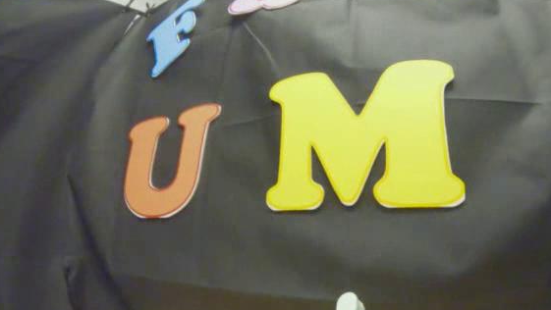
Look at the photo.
How far would I have to move to get from pixel x=514, y=286 to pixel x=270, y=170 in a straight line?
A: 50 centimeters B: 5 centimeters C: 11 centimeters D: 24 centimeters

A

Which is closest to the camera between pixel x=339, y=97 and pixel x=514, y=286?
A: pixel x=514, y=286 B: pixel x=339, y=97

A

Relative to the camera, is pixel x=355, y=273 nearer than pixel x=234, y=291?
A: Yes B: No

A

Find the depth of pixel x=157, y=68.
A: 93 centimeters B: 150 centimeters

A

